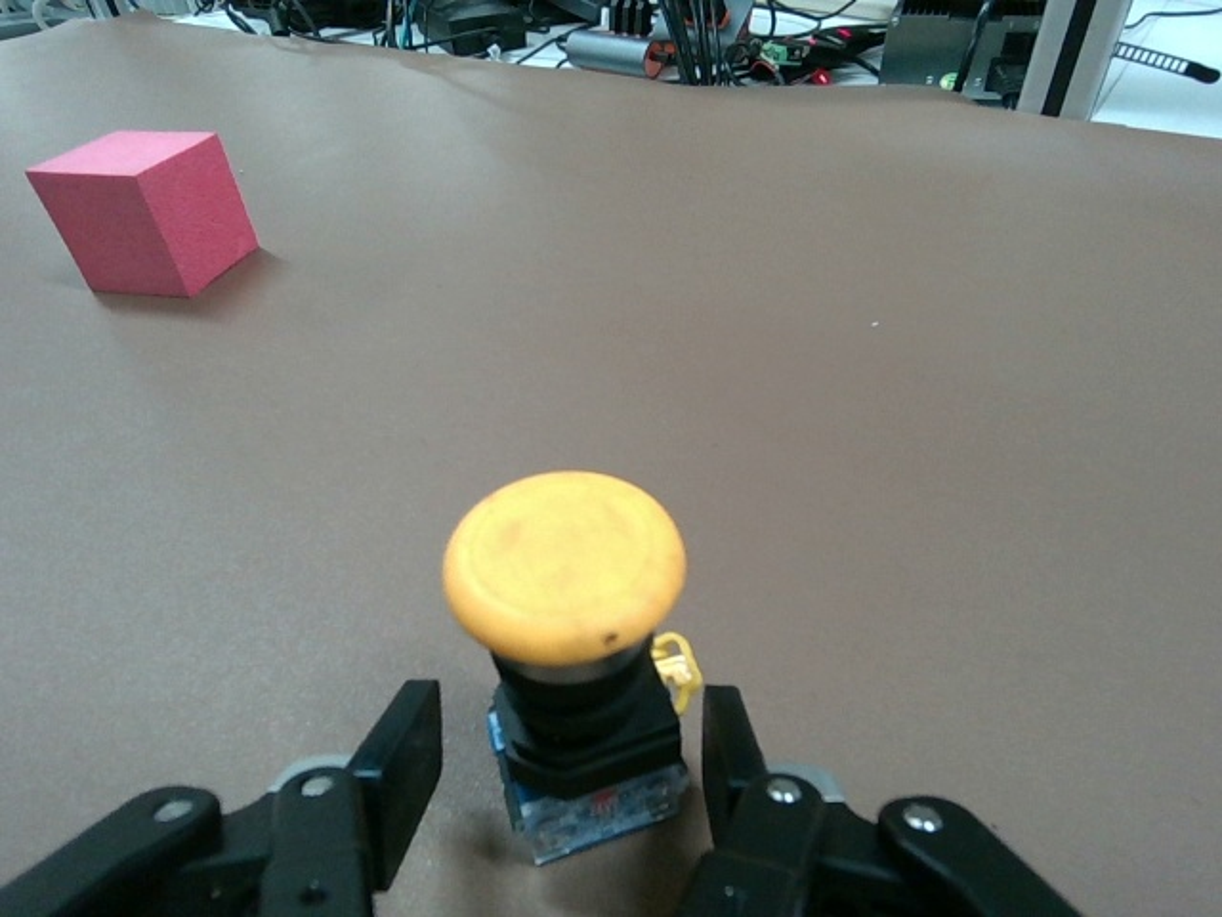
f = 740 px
Prompt: Can I get the width of the red cube?
Response: 3.2 inches

Prompt: Camera-to-red cube range?
Response: 12.9 inches

